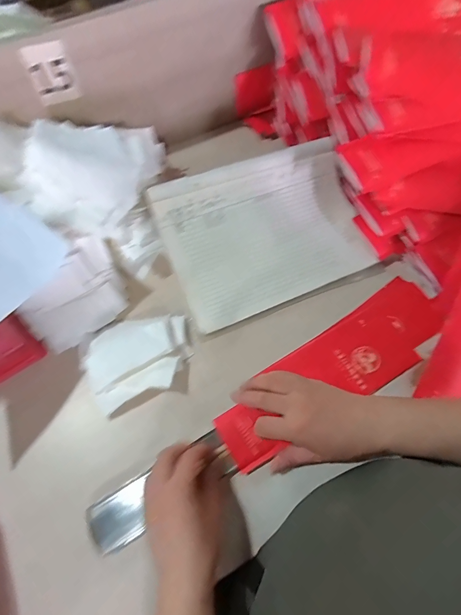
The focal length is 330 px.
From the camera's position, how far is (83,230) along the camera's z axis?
1.377 ft

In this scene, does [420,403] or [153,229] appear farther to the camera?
[153,229]

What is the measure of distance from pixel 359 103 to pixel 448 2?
22.4 centimetres

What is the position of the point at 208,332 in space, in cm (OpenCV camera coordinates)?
(-3.1, 3.5, 45.4)

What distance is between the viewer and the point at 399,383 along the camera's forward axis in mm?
421

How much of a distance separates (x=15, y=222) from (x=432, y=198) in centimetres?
54.3

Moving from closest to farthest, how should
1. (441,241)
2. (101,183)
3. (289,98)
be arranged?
(101,183)
(441,241)
(289,98)

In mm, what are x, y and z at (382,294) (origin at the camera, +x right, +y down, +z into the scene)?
(224, -19, 479)

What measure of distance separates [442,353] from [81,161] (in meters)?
0.522

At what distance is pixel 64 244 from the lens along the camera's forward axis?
0.415 metres

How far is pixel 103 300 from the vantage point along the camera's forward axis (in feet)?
1.484

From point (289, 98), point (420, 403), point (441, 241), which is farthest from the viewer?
point (289, 98)

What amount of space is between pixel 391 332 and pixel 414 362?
4.8cm

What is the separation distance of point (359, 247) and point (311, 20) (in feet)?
1.069

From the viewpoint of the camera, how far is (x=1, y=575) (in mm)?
369

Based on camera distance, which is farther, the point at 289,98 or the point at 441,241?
the point at 289,98

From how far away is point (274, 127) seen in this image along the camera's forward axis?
0.580 metres

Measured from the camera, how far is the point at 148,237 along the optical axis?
449mm

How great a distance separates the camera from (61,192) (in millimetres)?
401

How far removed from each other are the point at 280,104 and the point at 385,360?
436 mm

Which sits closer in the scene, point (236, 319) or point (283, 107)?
point (236, 319)

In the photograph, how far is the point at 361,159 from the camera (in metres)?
0.437

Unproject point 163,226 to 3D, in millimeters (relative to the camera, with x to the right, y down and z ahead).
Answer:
(-93, -113, 455)
